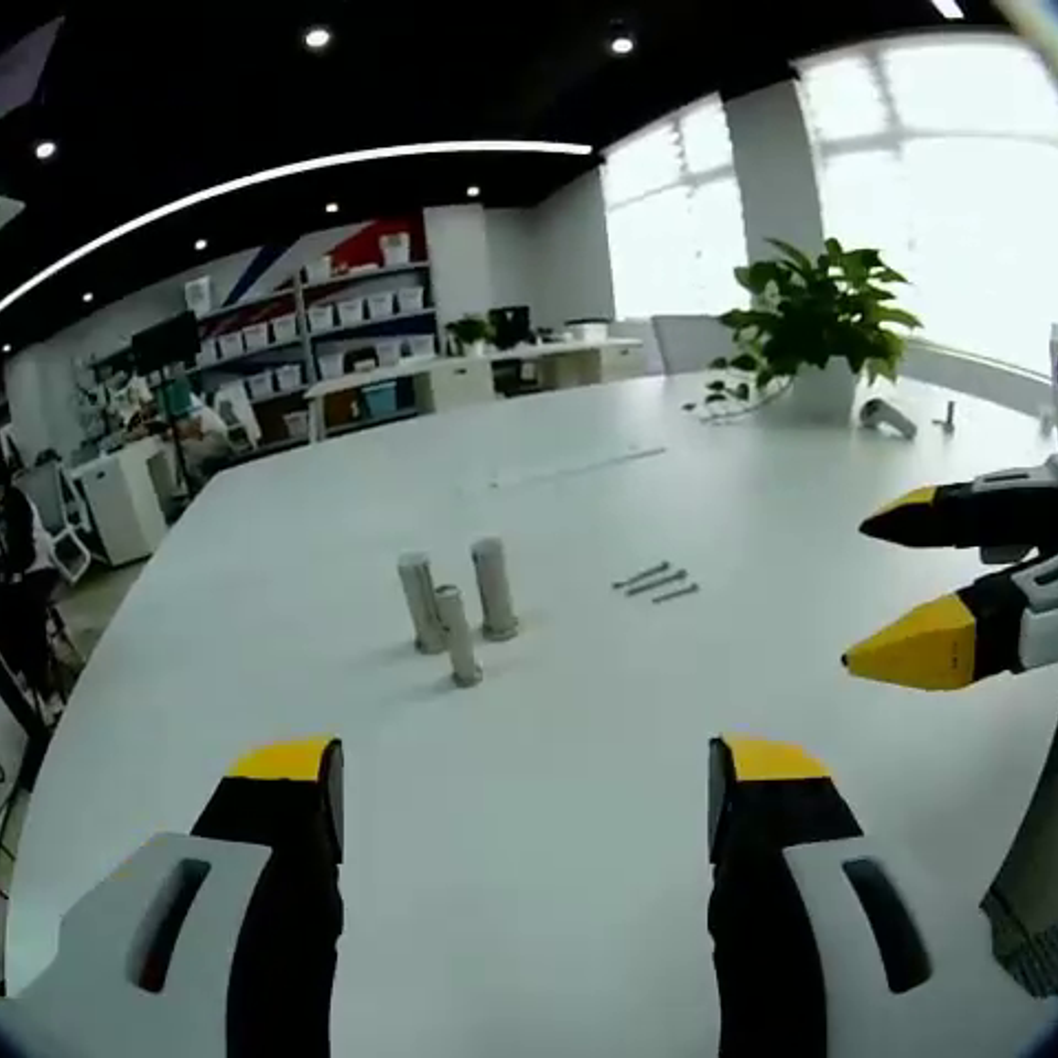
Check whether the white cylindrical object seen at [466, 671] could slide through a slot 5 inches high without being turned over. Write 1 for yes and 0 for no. 1
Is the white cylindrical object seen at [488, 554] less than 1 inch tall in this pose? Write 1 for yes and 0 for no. 0
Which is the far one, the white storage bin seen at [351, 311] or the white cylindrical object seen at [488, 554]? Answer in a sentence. It would be the white storage bin.
